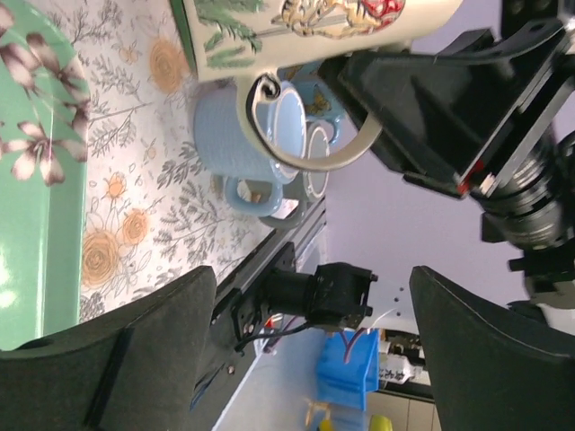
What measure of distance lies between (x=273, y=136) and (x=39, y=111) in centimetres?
17.7

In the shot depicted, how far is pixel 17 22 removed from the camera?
22.2 cm

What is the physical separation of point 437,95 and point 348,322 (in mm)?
373

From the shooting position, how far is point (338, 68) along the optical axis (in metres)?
0.179

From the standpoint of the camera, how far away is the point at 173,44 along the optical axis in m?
0.353

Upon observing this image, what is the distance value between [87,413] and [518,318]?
91 mm

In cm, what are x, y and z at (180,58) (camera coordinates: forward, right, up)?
(36.3, -9.7, 14.4)

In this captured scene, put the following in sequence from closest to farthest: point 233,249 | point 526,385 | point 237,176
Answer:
1. point 526,385
2. point 237,176
3. point 233,249

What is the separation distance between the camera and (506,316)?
3.41 inches

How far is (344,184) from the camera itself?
810mm

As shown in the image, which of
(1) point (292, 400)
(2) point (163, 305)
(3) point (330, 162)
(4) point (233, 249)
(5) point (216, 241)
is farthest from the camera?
(1) point (292, 400)

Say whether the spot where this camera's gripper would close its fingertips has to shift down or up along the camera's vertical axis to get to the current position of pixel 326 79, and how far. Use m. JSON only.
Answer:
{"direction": "up", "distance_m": 0.085}

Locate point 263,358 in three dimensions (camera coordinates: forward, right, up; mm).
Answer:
(579, -34, -214)

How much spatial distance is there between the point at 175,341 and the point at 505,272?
806 millimetres

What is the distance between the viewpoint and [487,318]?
85mm

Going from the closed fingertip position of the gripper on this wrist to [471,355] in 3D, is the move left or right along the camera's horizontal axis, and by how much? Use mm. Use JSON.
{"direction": "right", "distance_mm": 32}

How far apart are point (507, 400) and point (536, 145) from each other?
18.5 cm

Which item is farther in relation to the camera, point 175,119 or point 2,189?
point 175,119

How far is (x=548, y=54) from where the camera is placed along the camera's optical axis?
182 mm

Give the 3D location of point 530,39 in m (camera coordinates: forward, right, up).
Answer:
(0.184, 0.123, 0.089)

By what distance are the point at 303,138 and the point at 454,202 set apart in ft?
1.444

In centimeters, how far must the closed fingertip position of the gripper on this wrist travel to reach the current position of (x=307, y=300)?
38.5

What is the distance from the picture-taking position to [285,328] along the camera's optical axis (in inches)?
25.03

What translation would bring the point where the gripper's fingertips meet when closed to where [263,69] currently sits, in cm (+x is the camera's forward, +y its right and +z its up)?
(1.0, -2.0, 8.0)

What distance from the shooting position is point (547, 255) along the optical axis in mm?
264

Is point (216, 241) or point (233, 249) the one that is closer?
point (216, 241)

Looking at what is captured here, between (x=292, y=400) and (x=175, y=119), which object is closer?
(x=175, y=119)
